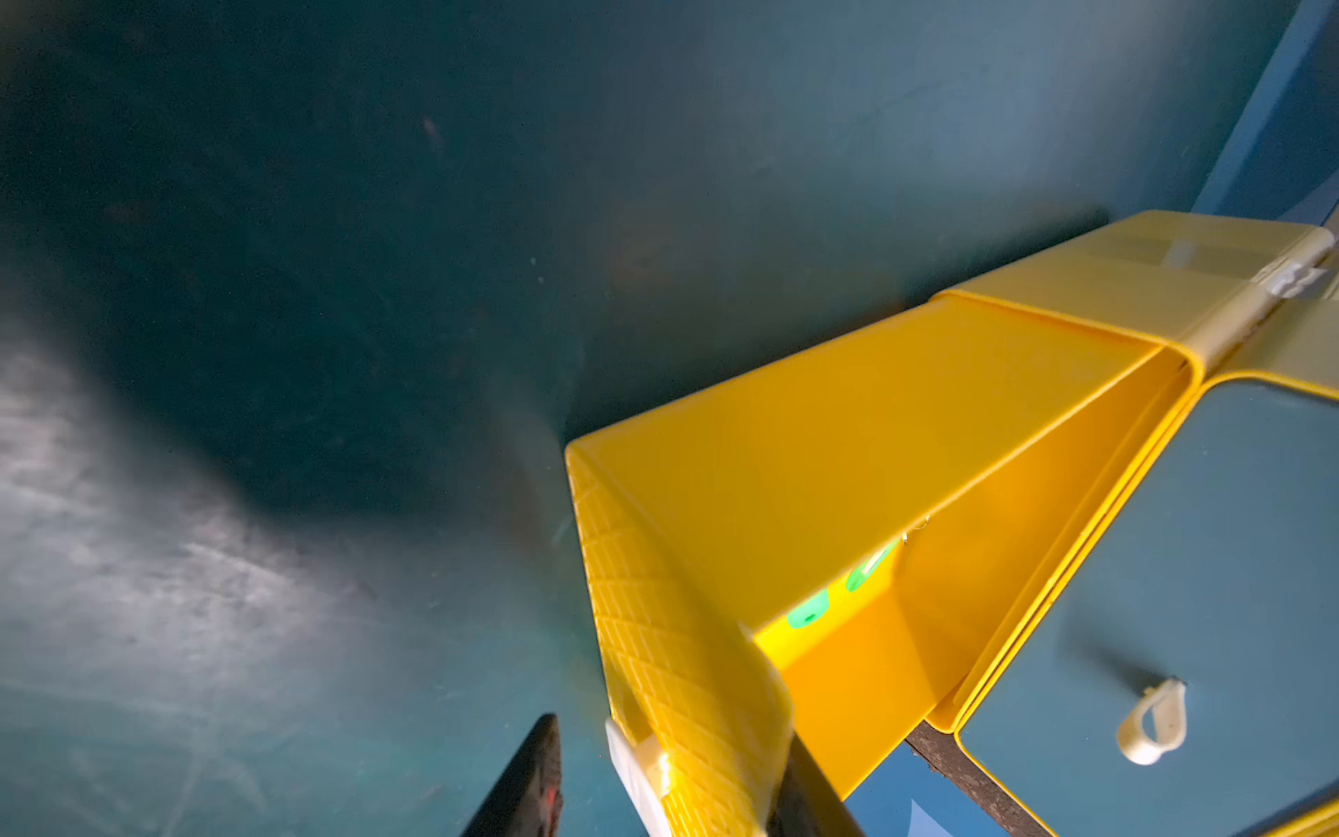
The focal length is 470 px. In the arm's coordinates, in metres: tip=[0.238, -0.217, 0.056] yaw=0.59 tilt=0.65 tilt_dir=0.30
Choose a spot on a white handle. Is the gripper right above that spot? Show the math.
White handle: pixel (1164, 699)
Spot straight below the gripper: (662, 708)
Gap right in the picture: about 0.139 m
Gap up in the picture: about -0.046 m
Picture right, in the arm's axes = (cos(yaw), sin(yaw)) = (cos(0.59), sin(0.59)) = (0.831, 0.556)
Picture up, in the arm's axes = (-sin(yaw), cos(yaw)) = (-0.556, 0.831)
Move = gap right * picture right + gap up * picture up = 0.139 * (0.831, 0.556) + (-0.046) * (-0.556, 0.831) = (0.141, 0.039) m
New position = tip + move = (0.238, -0.217) + (0.141, 0.039) = (0.379, -0.178) m
Distance to move = sqrt(0.141^2 + 0.039^2) = 0.146 m
Lined up (within 0.02 m)? 0.146 >= 0.02, so no
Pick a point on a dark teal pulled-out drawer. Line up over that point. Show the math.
Dark teal pulled-out drawer: pixel (1201, 594)
Spot straight below the gripper: (662, 708)
Gap right in the picture: about 0.149 m
Gap up in the picture: about -0.017 m (as if seen from straight overhead; perspective puts the point's pixel above the landing spot)
Picture right, in the arm's axes = (cos(yaw), sin(yaw)) = (cos(0.59), sin(0.59)) = (0.831, 0.556)
Picture up, in the arm's axes = (-sin(yaw), cos(yaw)) = (-0.556, 0.831)
Move = gap right * picture right + gap up * picture up = 0.149 * (0.831, 0.556) + (-0.017) * (-0.556, 0.831) = (0.133, 0.069) m
New position = tip + move = (0.238, -0.217) + (0.133, 0.069) = (0.371, -0.148) m
Distance to move = sqrt(0.133^2 + 0.069^2) = 0.150 m
Lined up already (within 0.02 m)? 0.150 >= 0.02, so no
